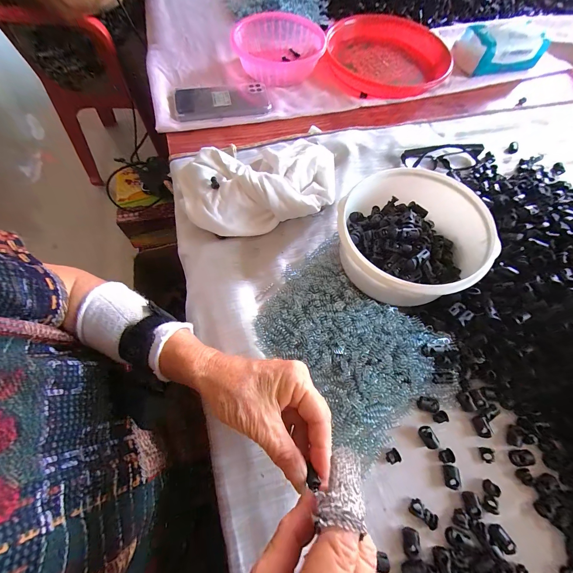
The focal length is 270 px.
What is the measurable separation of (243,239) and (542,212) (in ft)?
1.222

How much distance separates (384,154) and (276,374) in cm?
41.4

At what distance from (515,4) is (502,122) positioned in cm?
51.3

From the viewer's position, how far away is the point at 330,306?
32.0cm

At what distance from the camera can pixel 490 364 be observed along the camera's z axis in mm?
299

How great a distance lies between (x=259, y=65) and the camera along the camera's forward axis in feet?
1.926

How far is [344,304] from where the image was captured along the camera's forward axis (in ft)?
1.048

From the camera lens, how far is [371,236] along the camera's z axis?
0.318 m

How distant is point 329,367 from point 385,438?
0.089m

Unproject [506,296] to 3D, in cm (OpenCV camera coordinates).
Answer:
(24.2, 1.1, 29.7)

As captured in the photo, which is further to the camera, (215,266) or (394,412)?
(215,266)

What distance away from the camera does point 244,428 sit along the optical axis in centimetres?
20.0

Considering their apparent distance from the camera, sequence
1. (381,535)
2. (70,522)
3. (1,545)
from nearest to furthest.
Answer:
(1,545) < (70,522) < (381,535)

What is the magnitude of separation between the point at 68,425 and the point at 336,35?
0.888 meters

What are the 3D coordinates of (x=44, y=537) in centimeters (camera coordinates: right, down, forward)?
(-15.4, 16.0, 17.2)

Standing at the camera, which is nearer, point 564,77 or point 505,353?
point 505,353

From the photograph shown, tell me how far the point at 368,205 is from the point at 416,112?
1.107ft

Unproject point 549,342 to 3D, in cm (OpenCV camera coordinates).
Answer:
(27.1, 5.7, 27.9)

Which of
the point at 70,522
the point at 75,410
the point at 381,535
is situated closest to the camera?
the point at 70,522

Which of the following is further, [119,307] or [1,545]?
[119,307]

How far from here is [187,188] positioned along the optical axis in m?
0.381

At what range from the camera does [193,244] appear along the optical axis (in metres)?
0.372

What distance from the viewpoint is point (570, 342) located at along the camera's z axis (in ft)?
0.895
